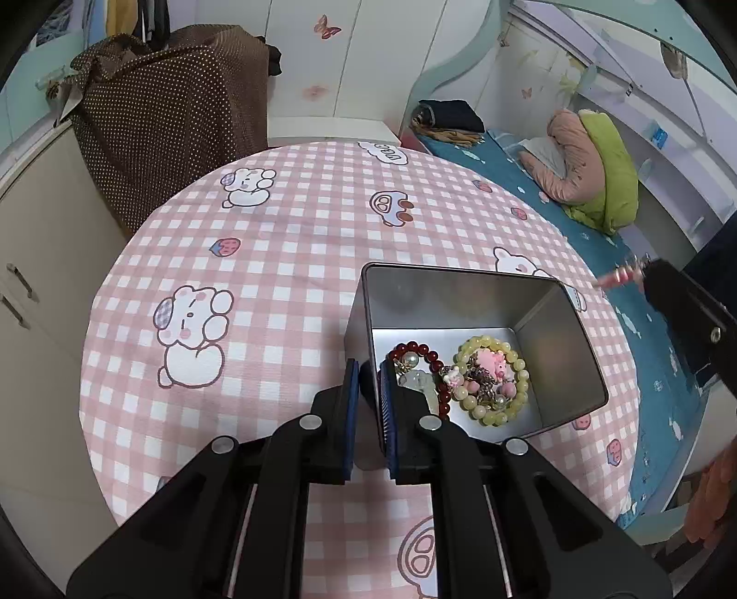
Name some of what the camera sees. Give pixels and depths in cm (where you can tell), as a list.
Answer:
- tin (365, 323): 12.1 cm
- yellow-green bead bracelet (516, 369)
- round table (277, 258): 21.7 cm
- red bead bracelet (433, 363)

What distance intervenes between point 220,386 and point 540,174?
152.9 cm

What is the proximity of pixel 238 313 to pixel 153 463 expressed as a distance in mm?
119

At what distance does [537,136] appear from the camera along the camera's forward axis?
4.736ft

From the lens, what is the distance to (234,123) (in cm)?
54.9

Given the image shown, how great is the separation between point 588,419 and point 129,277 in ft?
1.36

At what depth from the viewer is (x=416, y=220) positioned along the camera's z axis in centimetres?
28.0

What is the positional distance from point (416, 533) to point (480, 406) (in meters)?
0.09

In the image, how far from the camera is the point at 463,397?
0.559ft

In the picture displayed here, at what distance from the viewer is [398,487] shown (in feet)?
0.45

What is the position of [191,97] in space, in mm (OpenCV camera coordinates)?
(-397, -450, 420)

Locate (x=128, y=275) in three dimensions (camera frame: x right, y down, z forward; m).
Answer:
(-0.204, -0.019, 0.176)

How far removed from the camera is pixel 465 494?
5.0 cm

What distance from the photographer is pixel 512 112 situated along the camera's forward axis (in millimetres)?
1305

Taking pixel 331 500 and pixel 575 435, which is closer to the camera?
pixel 331 500

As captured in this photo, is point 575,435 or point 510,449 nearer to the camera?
point 510,449

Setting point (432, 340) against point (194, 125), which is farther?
point (194, 125)

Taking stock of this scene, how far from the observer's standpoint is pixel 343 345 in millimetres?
184
